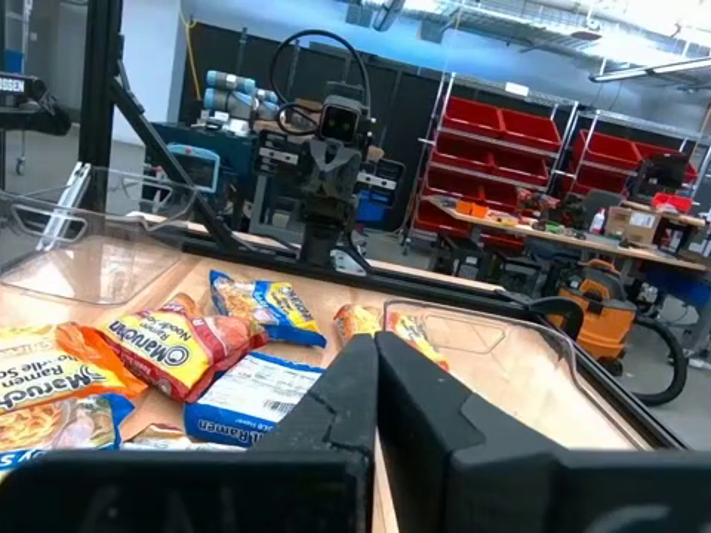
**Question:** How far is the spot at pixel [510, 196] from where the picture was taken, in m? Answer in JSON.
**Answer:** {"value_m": 4.649}

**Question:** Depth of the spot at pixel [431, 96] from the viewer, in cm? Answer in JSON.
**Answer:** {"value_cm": 477.6}

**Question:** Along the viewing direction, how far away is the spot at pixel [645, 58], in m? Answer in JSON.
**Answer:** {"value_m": 4.780}

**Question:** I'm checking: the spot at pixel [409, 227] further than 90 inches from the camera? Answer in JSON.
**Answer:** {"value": true}

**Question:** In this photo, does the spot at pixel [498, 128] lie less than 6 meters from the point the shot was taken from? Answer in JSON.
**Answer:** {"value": true}

